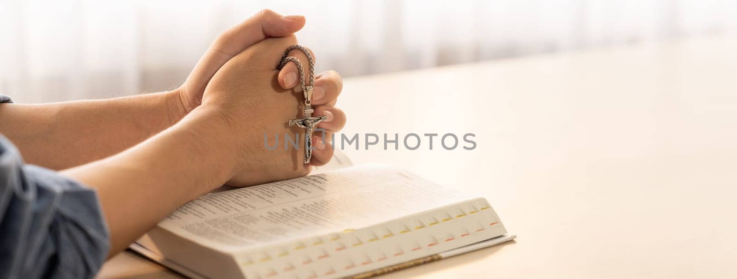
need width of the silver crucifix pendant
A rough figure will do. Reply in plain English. I'd say 23 millimetres.
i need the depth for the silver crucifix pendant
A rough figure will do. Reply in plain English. About 663 millimetres.
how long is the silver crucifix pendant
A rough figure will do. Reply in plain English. It's 47 millimetres long.
